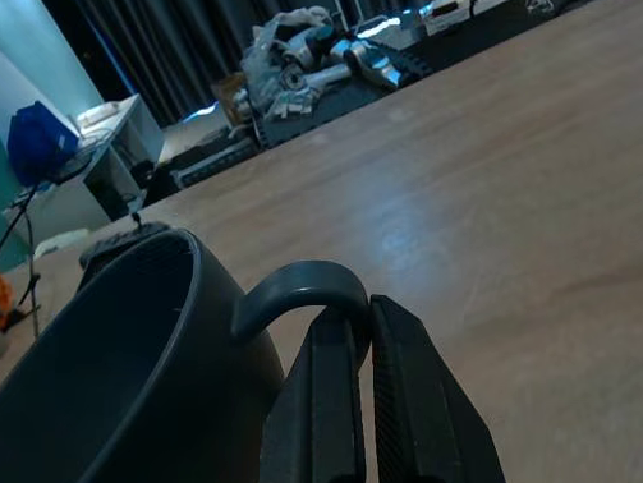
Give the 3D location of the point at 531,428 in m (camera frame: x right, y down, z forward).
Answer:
(0.077, 0.069, 0.194)

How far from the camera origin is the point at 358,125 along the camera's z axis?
57.0cm

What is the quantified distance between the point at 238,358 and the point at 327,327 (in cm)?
2.2

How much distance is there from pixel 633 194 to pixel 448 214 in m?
0.104

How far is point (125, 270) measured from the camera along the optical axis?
0.153 metres

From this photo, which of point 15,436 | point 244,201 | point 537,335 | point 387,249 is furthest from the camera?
point 244,201

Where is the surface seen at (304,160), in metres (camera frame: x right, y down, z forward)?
(-0.018, -0.085, 0.548)

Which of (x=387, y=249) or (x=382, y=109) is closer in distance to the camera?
(x=387, y=249)

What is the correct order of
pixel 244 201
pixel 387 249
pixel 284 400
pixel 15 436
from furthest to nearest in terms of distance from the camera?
pixel 244 201
pixel 387 249
pixel 15 436
pixel 284 400

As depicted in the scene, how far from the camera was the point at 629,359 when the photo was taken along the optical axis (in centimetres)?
20.5

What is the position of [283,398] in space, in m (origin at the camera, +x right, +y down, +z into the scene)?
(-0.006, 0.023, 0.076)

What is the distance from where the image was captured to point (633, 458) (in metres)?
0.174

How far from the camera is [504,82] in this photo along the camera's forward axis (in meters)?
0.519

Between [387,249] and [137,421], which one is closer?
[137,421]

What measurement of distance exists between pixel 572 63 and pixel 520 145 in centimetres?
16.4

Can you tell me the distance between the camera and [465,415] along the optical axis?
2.93 inches

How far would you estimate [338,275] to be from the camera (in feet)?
0.342

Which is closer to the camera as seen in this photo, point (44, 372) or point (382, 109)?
point (44, 372)

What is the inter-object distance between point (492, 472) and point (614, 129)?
0.354m

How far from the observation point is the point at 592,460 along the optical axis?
0.177 m

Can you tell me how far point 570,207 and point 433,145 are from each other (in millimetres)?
172

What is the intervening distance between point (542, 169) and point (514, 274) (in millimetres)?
113

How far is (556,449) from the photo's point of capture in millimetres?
184
